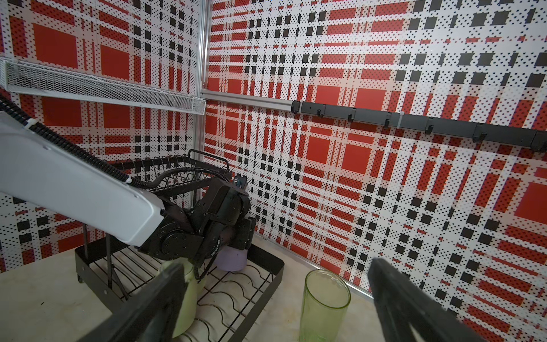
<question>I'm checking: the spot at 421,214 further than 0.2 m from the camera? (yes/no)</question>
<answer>yes</answer>
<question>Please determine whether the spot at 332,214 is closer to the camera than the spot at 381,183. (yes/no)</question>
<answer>no</answer>
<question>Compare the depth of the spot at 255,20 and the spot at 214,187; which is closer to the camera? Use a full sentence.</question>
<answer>Measured from the camera, the closer of the spot at 255,20 and the spot at 214,187 is the spot at 214,187.</answer>
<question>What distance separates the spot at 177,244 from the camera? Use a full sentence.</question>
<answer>Measured from the camera, the spot at 177,244 is 0.290 m away.</answer>
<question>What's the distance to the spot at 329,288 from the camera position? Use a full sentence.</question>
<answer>The distance between the lens and the spot at 329,288 is 0.384 m.</answer>
